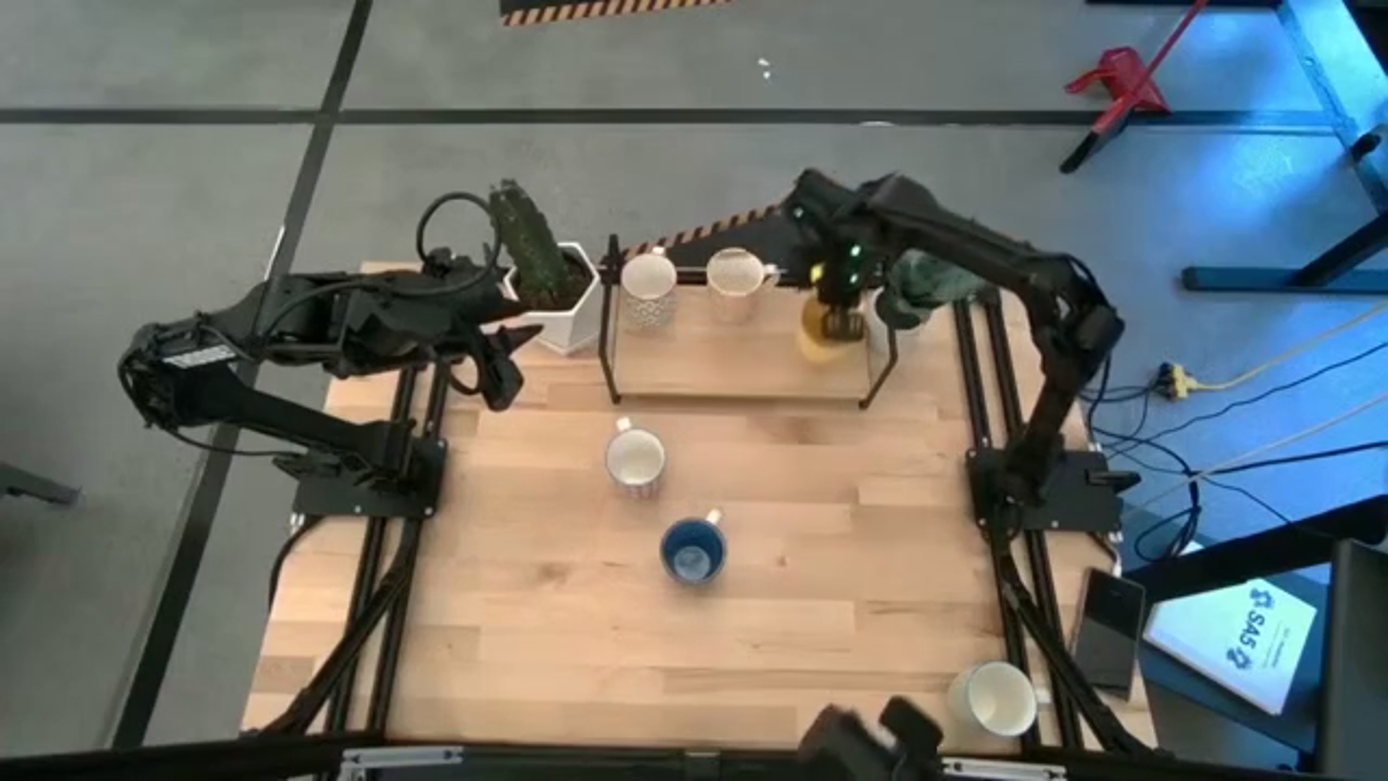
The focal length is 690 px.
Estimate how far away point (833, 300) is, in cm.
93.0
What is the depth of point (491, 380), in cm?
68.1
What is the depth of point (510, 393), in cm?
68.3
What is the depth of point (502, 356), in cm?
68.4
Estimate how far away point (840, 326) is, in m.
0.904
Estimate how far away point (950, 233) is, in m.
0.732
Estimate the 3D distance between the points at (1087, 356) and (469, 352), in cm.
62.9
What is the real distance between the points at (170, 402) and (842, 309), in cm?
76.6
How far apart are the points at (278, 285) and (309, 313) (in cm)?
3.5
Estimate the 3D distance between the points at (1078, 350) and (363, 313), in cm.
68.2
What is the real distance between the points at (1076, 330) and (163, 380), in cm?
91.4
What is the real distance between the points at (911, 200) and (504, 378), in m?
0.473
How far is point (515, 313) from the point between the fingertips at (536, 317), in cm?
2.4
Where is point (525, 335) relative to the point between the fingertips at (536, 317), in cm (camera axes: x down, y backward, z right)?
2.2, 3.5, -0.4
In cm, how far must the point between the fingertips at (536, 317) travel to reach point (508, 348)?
8.5
